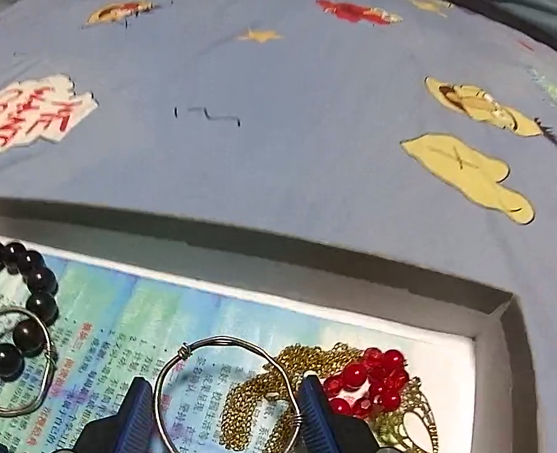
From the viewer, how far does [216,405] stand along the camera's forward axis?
0.410 ft

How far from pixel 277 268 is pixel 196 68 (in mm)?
244

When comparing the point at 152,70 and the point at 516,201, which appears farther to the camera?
the point at 152,70

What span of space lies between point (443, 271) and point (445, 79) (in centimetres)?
30.3

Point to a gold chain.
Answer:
(251, 402)

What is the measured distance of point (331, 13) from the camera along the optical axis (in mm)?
478

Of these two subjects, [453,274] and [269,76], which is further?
[269,76]

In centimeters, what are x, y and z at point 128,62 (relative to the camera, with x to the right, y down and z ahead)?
(-13.9, -16.9, 33.2)

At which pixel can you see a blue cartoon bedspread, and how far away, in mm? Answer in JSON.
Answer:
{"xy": [288, 106], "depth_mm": 272}

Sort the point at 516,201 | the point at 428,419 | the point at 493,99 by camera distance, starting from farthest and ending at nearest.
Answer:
the point at 493,99
the point at 516,201
the point at 428,419

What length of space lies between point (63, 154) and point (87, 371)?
16.3 centimetres

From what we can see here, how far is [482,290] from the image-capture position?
130 millimetres

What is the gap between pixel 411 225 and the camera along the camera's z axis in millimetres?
195

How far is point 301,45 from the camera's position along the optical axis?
0.372m

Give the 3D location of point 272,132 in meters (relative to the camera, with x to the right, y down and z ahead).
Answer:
(-0.002, -0.062, 0.245)

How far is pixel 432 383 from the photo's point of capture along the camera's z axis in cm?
13.3

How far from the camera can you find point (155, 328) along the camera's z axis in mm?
145

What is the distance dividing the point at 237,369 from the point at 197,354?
0.67 inches

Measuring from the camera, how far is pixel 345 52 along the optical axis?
0.366 meters
